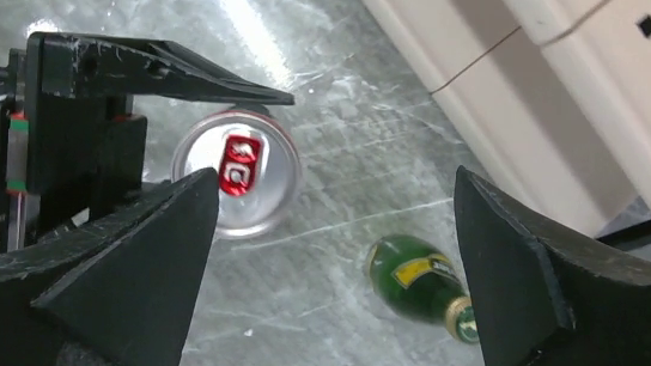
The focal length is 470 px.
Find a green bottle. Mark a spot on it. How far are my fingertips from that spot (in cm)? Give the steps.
Where the fingertips would meet: at (333, 180), depth ≈ 14.9 cm
Green bottle: at (411, 274), depth ≈ 37.2 cm
Ahead = object depth − fingertip depth = 37.2 − 14.9 = 22.3 cm
Right of the fingertips ≈ 5.4 cm
Down from the fingertips ≈ 10.2 cm
Total distance = √(ahead² + right² + down²) = √(22.3² + 5.4² + 10.2²) = 25.1 cm
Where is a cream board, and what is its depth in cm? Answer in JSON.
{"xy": [640, 65], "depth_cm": 29.2}
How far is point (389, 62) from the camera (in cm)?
50.1
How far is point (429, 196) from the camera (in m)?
0.498
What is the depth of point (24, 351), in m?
0.063
